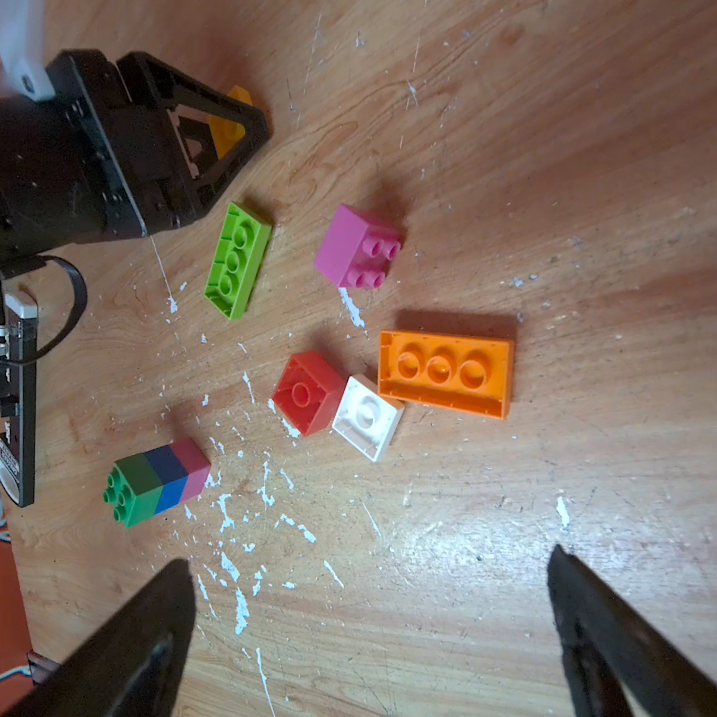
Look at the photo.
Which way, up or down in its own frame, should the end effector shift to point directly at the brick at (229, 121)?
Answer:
Up
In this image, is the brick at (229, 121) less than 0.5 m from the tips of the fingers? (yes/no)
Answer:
Yes
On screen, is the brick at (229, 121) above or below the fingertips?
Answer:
Above
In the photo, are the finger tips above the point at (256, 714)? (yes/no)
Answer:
Yes
